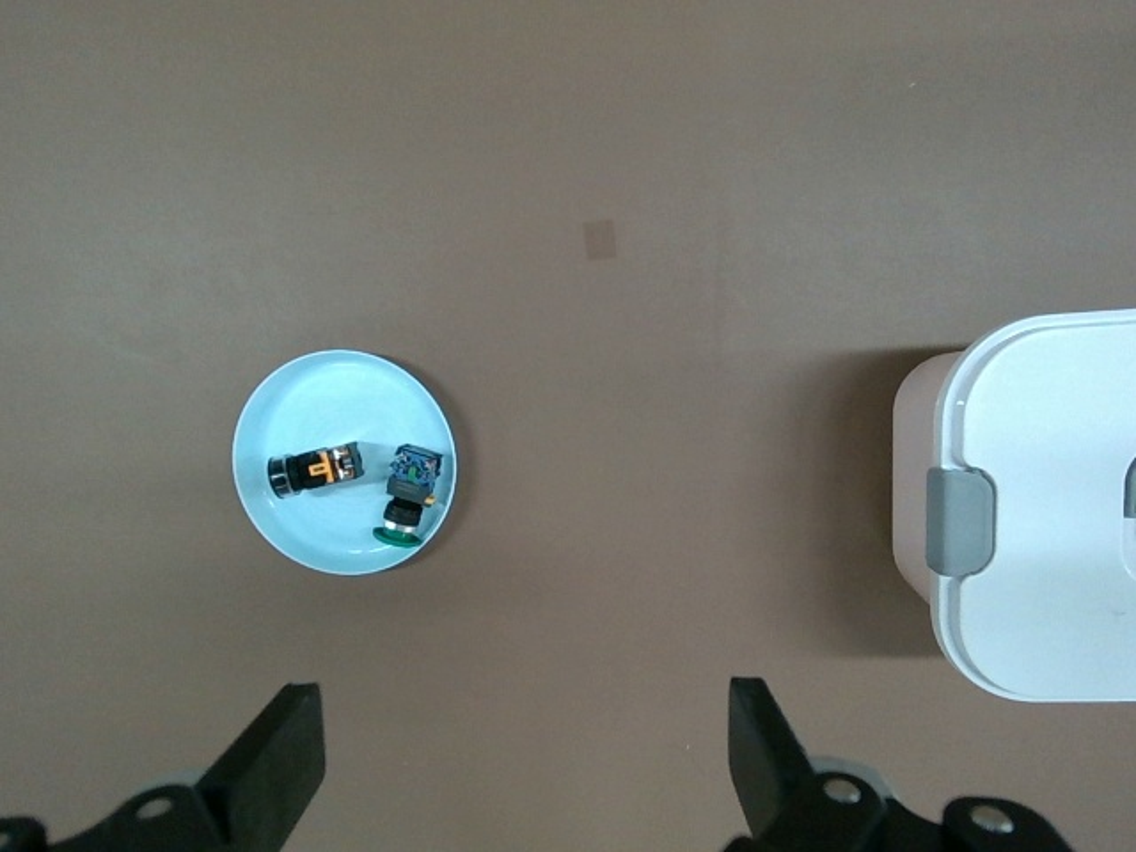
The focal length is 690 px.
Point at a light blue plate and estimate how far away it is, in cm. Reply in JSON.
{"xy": [332, 398], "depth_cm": 56.9}
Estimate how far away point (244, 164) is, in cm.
55.3
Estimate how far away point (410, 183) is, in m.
0.549
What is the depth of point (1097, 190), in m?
0.526
